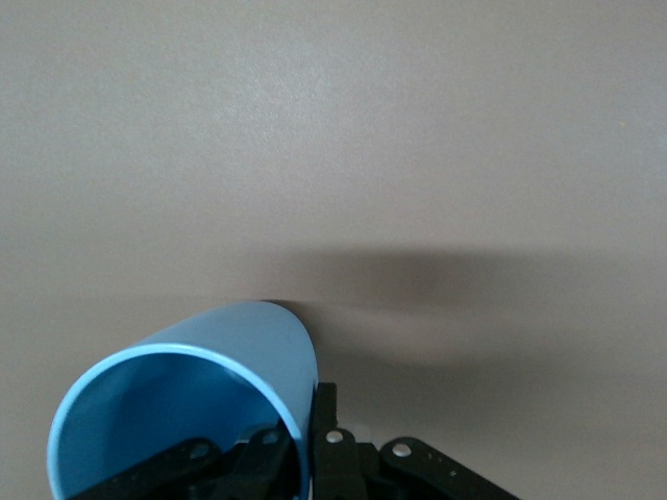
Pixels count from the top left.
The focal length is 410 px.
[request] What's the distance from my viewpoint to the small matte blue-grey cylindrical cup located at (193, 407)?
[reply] Looks like 17.8 centimetres.
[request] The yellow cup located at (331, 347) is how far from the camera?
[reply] I can't tell, because I don't see any yellow cup.
